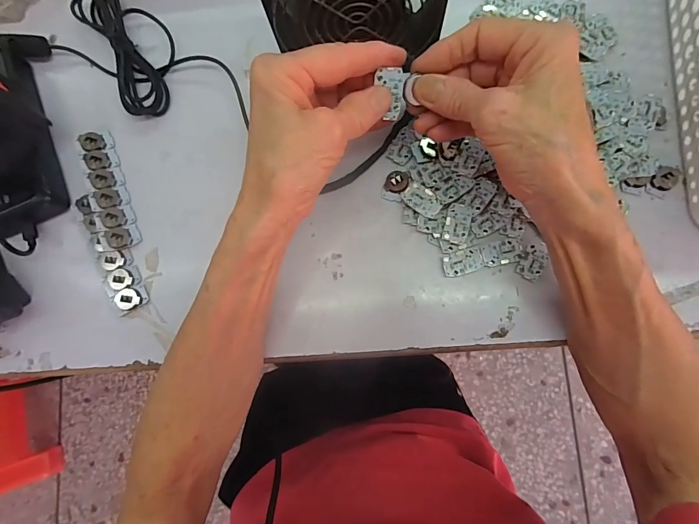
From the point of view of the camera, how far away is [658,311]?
206mm

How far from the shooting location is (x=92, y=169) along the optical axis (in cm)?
30.6

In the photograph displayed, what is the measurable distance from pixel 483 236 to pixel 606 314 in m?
0.092

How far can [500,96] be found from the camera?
0.611 feet

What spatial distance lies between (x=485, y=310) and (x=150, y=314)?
0.263m

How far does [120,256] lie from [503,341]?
1.013 feet

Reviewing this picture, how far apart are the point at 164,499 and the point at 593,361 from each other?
291 mm

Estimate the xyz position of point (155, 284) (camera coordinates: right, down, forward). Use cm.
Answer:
(-15.8, 1.8, 29.6)

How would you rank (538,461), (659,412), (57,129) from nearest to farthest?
1. (659,412)
2. (57,129)
3. (538,461)

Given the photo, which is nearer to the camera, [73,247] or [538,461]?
[73,247]

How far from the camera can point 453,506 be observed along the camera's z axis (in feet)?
1.056

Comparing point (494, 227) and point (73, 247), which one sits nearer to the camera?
point (494, 227)

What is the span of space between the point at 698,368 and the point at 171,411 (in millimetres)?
319

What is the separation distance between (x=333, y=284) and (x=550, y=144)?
17.1 centimetres

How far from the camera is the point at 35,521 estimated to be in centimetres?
110.6

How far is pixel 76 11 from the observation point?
12.76 inches

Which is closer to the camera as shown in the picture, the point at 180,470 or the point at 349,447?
the point at 180,470

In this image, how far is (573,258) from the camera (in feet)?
0.698

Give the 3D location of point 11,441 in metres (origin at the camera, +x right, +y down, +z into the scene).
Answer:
(-0.885, 0.471, 0.949)

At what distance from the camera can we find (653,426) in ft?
0.750

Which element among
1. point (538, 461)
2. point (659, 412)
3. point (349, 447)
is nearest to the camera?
point (659, 412)

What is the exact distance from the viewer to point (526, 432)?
0.989m

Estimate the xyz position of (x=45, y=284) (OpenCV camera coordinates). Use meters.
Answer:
(-0.258, 0.019, 0.308)
